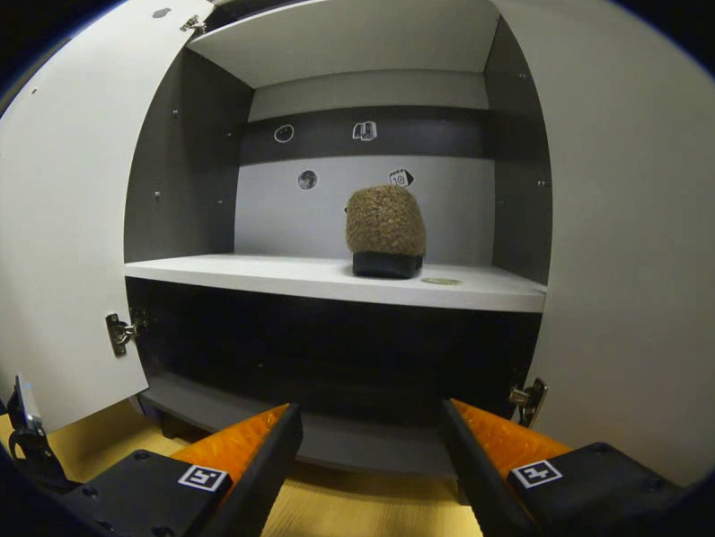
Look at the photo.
Can you tell how far the surface at (275, 262) is from the camera, in m? 0.356 metres
please estimate depth for the surface at (152, 342)
Give it in m. 0.325 metres
Checking: how far is the surface at (274, 376) from the surface at (586, 402), in m? 0.401 metres
Along the viewing direction, how far away is the surface at (166, 113), in m? 0.300 metres
which is deeper the surface at (481, 247) or the surface at (586, 402) the surface at (481, 247)
Pick the farther one: the surface at (293, 308) or the surface at (274, 376). the surface at (293, 308)
